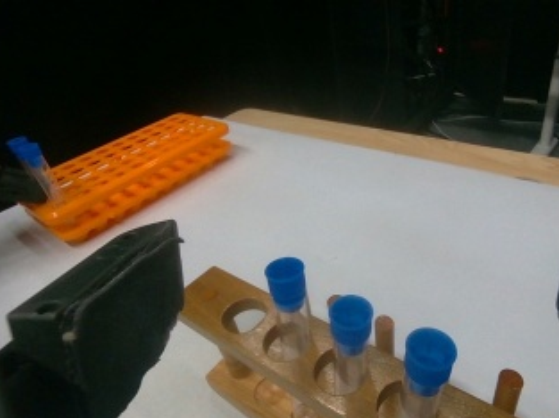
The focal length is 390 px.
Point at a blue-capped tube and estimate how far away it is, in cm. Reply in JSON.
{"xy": [431, 347], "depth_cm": 12.8}
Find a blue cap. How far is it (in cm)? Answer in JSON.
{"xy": [350, 308], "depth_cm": 14.4}
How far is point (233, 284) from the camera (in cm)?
21.3
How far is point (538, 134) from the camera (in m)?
1.79
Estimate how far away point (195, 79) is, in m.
1.35
